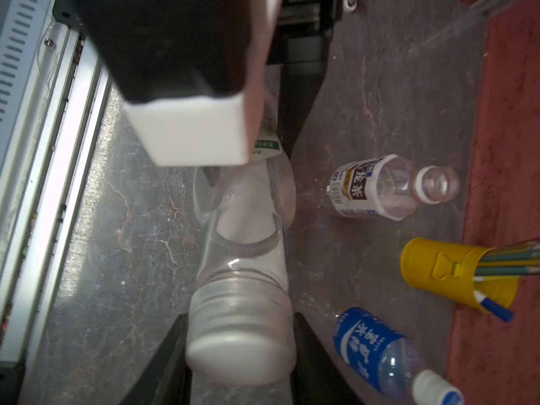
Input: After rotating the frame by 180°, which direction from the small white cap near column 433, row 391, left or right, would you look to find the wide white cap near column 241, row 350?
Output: right
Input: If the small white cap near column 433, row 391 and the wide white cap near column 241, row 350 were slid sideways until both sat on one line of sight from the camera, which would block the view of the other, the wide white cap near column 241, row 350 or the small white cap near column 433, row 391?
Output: the wide white cap
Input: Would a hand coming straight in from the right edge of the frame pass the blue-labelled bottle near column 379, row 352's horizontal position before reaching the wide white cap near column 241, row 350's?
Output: yes
